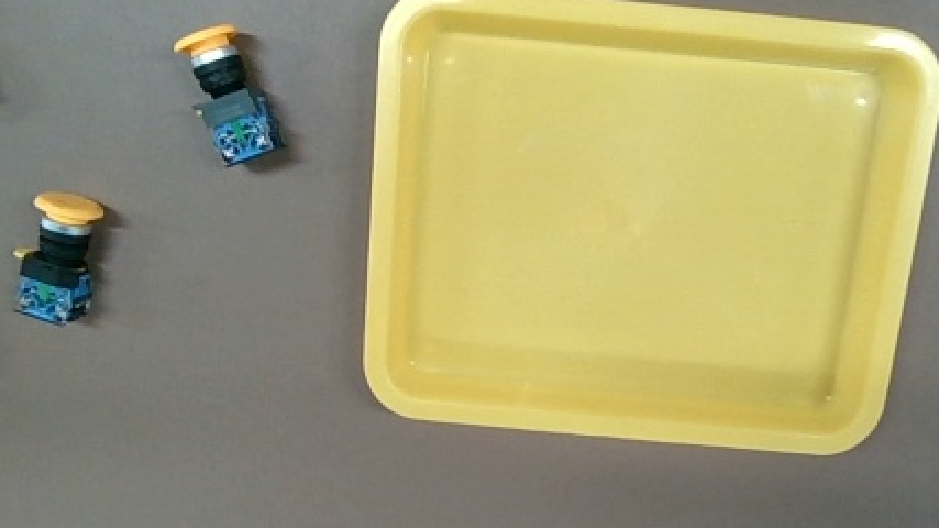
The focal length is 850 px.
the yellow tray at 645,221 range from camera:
54.5 cm
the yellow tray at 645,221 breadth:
33.2 cm
